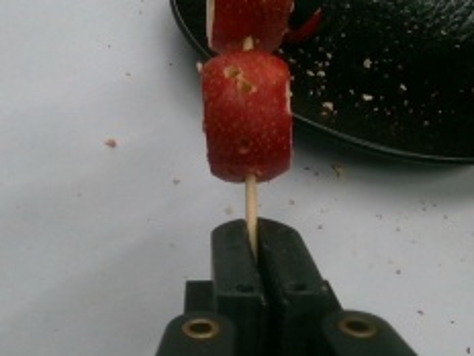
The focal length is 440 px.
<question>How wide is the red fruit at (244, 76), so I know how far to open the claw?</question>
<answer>1.8 centimetres</answer>
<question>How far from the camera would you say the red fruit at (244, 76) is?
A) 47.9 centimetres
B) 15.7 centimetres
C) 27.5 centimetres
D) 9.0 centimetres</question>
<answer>D</answer>
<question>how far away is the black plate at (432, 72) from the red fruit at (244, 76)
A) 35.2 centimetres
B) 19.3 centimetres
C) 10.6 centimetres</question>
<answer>B</answer>
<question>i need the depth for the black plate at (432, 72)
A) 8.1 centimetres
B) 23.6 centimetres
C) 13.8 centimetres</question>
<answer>B</answer>
